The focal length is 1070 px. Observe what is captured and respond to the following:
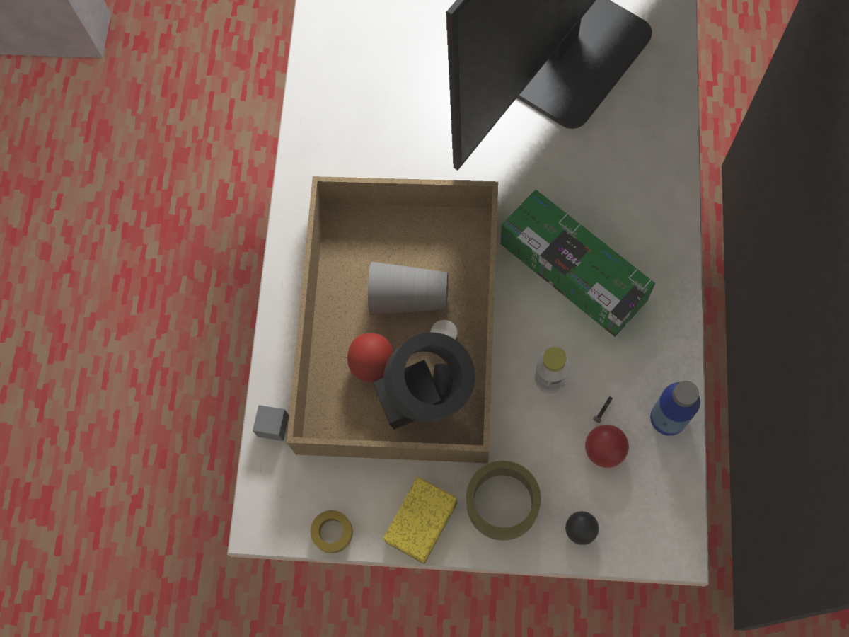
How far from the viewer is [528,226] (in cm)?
146.1

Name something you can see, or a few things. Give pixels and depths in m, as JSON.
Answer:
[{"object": "ball", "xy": [581, 528], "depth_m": 1.352}, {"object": "sponge", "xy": [420, 519], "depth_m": 1.378}]

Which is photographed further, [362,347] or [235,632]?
[235,632]

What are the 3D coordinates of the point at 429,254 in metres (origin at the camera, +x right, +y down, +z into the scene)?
(0.008, -0.092, 1.527)

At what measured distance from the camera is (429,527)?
1.374 m

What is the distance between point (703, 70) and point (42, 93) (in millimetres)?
1514

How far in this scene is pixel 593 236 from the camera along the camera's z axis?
1452 mm

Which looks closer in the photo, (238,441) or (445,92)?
(445,92)

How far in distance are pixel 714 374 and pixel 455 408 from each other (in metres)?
0.987

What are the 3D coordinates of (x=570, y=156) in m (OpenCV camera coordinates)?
(0.215, -0.239, 1.570)

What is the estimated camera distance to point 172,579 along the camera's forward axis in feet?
6.862

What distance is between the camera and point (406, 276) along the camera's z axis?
4.741 feet

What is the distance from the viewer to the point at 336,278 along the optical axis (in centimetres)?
152.1

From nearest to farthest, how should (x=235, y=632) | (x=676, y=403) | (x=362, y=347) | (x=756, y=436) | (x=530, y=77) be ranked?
(x=676, y=403) < (x=362, y=347) < (x=530, y=77) < (x=756, y=436) < (x=235, y=632)

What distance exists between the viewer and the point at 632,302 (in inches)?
55.82

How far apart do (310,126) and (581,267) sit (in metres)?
0.473

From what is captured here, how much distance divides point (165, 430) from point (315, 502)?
33.88 inches

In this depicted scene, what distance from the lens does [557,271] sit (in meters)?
1.443
